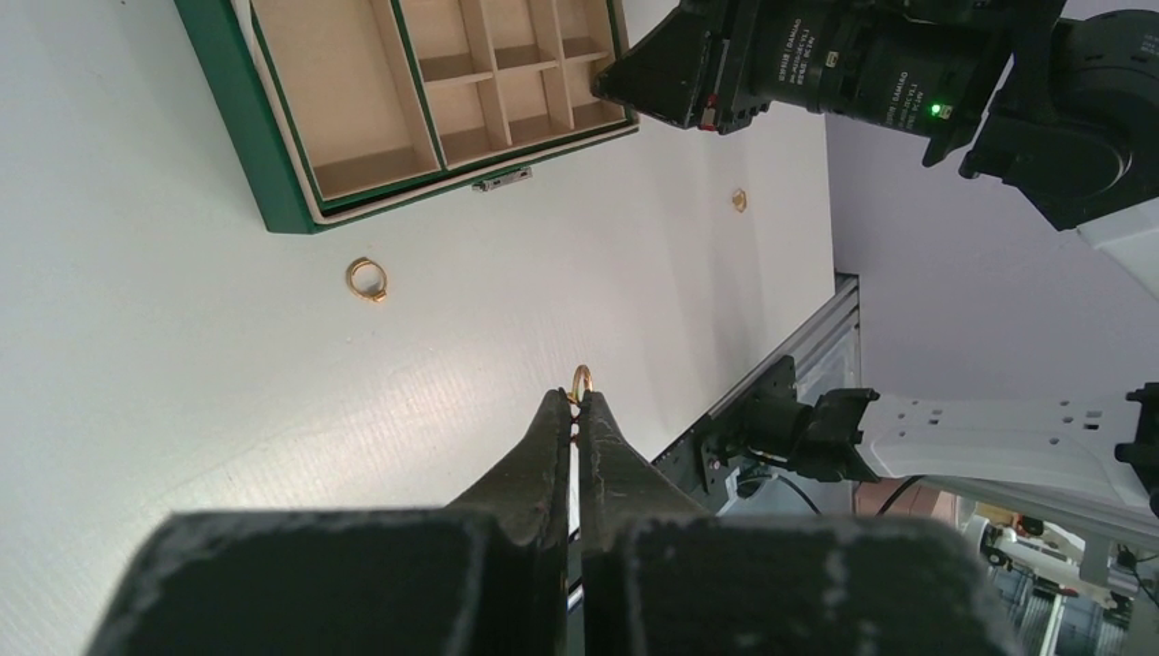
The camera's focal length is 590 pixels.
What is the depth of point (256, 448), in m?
0.307
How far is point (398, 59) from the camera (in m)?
0.271
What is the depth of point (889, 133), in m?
0.737
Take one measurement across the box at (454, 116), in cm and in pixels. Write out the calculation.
Actual size ≈ 23.4 cm
Edges: (223, 116), (636, 116)
Size in pixels = 636 - 223 = 413 px
